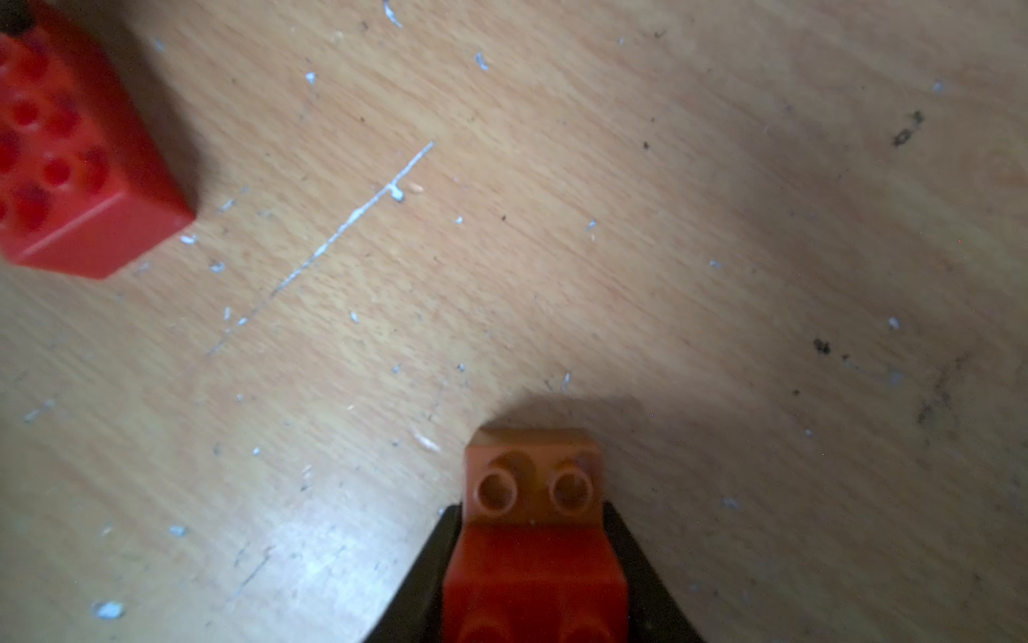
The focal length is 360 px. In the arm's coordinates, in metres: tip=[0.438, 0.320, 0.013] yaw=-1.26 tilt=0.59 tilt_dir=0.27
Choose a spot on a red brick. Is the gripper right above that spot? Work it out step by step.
Red brick: pixel (534, 579)
Going straight down, the gripper lands at: (522, 523)
Gap right in the image ≈ 0.001 m
Gap up in the image ≈ 0.003 m
Image right, in the arm's axes = (cos(yaw), sin(yaw)) = (cos(-1.26), sin(-1.26)) = (0.306, -0.952)
Image up, in the arm's axes = (-sin(yaw), cos(yaw)) = (0.952, 0.306)
Move = gap right * image right + gap up * image up = 0.001 * (0.306, -0.952) + 0.003 * (0.952, 0.306) = (0.003, 0.000) m
New position = tip + move = (0.438, 0.320) + (0.003, 0.000) = (0.441, 0.320) m
Distance to move = sqrt(0.003^2 + 0.000^2) = 0.003 m
Lined up (within 0.02 m)? 0.003 < 0.02, so yes
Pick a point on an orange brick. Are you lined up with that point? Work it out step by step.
Orange brick: pixel (531, 478)
Going straight down, the gripper lands at: (522, 523)
Gap right in the image ≈ 0.002 m
Gap up in the image ≈ 0.015 m
Image right, in the arm's axes = (cos(yaw), sin(yaw)) = (cos(-1.26), sin(-1.26)) = (0.306, -0.952)
Image up, in the arm's axes = (-sin(yaw), cos(yaw)) = (0.952, 0.306)
Move = gap right * image right + gap up * image up = 0.002 * (0.306, -0.952) + 0.015 * (0.952, 0.306) = (0.015, 0.003) m
New position = tip + move = (0.438, 0.320) + (0.015, 0.003) = (0.453, 0.323) m
Distance to move = sqrt(0.015^2 + 0.003^2) = 0.015 m
Lined up (within 0.02 m)? 0.015 < 0.02, so yes
